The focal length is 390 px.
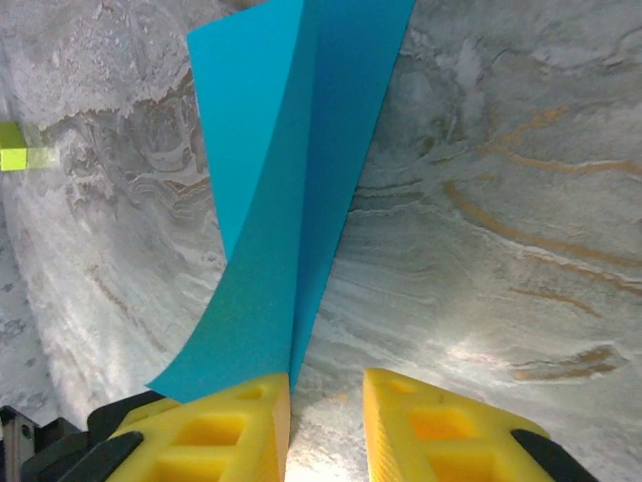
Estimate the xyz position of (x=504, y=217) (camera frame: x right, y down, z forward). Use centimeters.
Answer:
(4.2, -0.6, 9.0)

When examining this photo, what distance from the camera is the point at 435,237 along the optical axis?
0.10m

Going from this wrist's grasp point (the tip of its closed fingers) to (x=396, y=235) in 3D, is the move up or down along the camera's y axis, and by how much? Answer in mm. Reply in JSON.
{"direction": "up", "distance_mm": 37}

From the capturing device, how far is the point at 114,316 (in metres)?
0.30

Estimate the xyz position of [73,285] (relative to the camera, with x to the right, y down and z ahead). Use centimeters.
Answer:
(-22.9, 4.1, 35.7)

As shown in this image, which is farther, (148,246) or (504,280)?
(148,246)

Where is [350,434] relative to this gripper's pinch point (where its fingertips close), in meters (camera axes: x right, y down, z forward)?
(0.009, 0.036, 0.051)

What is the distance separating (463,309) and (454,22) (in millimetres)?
69

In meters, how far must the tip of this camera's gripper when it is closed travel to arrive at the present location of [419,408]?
0.03

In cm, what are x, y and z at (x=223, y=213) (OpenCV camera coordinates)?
(-4.0, -1.1, 15.9)

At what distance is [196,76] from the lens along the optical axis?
151 mm

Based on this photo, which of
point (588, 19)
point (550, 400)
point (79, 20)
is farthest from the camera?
point (79, 20)

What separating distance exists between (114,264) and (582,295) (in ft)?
0.90

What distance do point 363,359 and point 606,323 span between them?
71 millimetres

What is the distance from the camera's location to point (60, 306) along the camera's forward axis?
414 millimetres

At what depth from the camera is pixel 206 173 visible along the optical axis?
169mm

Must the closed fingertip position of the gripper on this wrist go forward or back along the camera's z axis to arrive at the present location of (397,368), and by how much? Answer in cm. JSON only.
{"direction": "forward", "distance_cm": 2.9}

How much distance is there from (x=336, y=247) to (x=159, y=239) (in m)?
0.13

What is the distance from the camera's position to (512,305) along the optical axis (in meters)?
0.09

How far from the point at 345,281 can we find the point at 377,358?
0.03 m

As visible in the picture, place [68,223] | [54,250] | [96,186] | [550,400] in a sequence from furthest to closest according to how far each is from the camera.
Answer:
[54,250] > [68,223] > [96,186] > [550,400]

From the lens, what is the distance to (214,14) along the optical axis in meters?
0.14

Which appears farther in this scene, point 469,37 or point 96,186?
point 96,186

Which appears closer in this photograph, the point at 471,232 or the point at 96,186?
the point at 471,232

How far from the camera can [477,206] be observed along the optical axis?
9.4cm

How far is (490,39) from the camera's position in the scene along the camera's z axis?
8.4 centimetres

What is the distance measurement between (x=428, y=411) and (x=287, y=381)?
32mm
